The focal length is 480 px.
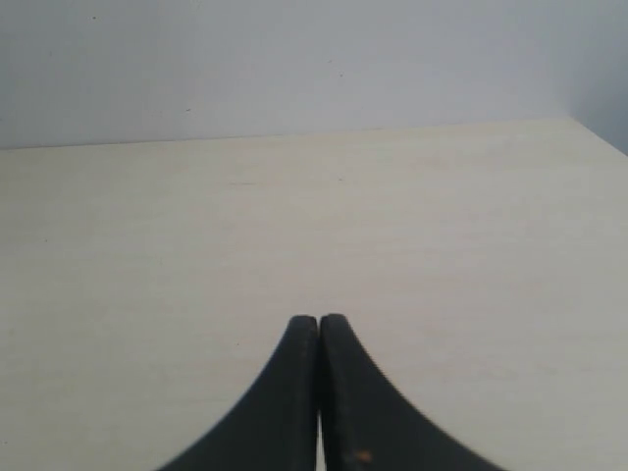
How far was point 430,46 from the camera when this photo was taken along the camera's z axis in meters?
0.64

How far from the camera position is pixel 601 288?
0.41m

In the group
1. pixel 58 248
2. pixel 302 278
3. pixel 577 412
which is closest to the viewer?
pixel 577 412

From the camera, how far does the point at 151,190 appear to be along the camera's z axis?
21.91 inches

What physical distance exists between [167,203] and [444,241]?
0.30 metres

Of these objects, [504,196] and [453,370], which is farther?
[504,196]

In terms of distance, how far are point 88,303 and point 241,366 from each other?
0.15 m

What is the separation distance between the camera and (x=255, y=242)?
1.535ft

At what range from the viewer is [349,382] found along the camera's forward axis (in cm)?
8.5

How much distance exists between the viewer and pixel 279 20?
0.60 metres

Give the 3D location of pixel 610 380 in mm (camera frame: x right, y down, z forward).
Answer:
(201, 111, 329)

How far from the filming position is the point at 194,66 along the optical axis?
2.067 feet

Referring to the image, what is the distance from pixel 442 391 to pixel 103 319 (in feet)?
0.85

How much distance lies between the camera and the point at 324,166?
1.986 ft

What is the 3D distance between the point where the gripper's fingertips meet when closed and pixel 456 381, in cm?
24.3

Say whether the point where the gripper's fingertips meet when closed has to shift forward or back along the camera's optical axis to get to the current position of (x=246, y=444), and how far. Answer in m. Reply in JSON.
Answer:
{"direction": "back", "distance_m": 0.055}

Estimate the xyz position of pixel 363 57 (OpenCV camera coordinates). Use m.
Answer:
(0.067, -0.208, 0.636)

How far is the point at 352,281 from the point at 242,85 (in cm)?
34.9

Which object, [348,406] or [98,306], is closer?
[348,406]

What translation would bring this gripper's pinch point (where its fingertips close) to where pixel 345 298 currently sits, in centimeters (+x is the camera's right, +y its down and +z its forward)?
(2.6, 3.5, 27.9)

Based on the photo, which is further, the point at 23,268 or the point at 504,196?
the point at 504,196

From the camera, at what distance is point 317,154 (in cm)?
63.6

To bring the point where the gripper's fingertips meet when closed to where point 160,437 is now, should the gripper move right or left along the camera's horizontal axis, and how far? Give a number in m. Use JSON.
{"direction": "left", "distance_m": 0.094}

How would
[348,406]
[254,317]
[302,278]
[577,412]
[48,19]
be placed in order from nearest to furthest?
[348,406] → [577,412] → [254,317] → [302,278] → [48,19]

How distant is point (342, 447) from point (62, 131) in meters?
0.71

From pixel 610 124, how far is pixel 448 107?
246 millimetres

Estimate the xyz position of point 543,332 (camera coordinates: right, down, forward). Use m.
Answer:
(0.173, 0.087, 0.366)
